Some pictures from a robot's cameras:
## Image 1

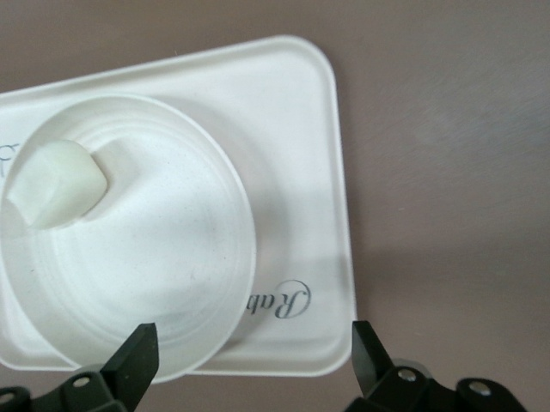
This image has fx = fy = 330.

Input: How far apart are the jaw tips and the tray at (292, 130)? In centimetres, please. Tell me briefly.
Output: Approximately 12.4 cm.
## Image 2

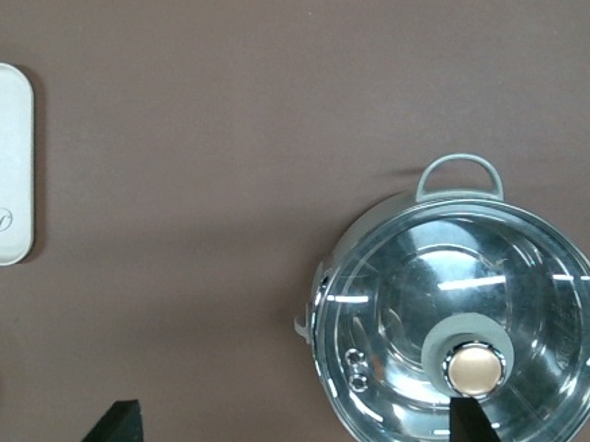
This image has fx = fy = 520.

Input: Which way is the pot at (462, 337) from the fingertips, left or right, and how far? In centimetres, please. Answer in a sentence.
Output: I'd say 11.0 cm right.
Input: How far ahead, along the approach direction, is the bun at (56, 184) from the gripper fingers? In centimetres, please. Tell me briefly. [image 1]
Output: 5.7 cm forward.
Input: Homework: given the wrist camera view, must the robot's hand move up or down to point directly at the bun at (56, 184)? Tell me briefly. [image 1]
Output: Looks like up.
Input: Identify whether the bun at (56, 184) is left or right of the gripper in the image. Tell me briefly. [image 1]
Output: Left.
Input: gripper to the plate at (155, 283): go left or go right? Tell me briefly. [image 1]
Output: Left!
